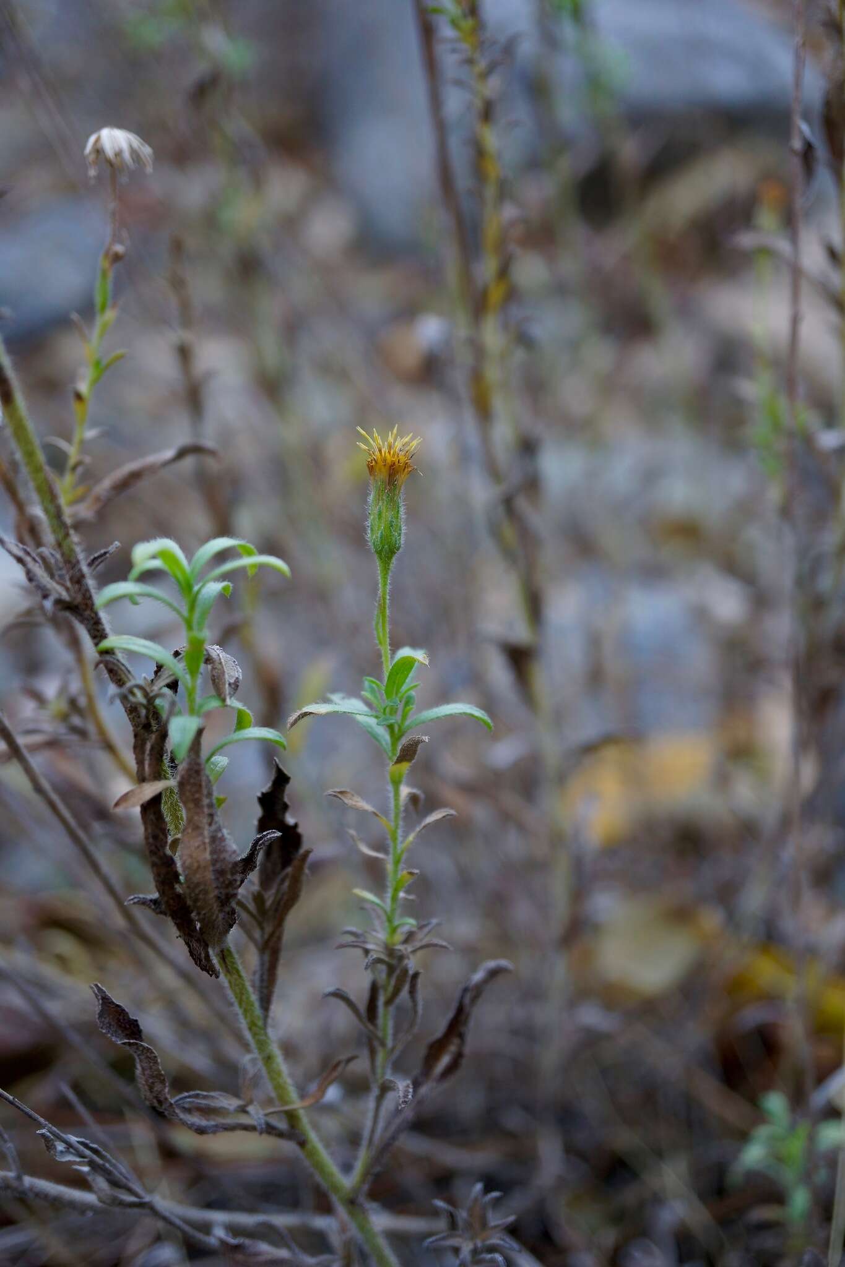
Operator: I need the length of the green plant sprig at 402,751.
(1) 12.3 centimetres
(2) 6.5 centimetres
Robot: (1) 12.3 centimetres
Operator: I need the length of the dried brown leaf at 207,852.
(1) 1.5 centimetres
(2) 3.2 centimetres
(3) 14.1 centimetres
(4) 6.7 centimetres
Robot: (2) 3.2 centimetres
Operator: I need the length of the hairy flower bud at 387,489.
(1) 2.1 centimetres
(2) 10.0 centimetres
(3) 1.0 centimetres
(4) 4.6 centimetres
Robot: (1) 2.1 centimetres
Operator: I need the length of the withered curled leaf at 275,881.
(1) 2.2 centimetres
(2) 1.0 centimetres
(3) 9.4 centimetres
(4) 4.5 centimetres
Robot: (4) 4.5 centimetres
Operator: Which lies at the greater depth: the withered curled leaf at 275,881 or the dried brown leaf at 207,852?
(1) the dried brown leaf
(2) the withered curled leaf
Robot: (2) the withered curled leaf
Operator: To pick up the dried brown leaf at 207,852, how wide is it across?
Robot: 0.9 centimetres
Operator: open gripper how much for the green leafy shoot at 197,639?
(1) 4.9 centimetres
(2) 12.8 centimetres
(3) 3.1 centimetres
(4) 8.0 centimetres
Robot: (3) 3.1 centimetres
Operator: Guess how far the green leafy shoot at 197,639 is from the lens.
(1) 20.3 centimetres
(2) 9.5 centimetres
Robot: (1) 20.3 centimetres
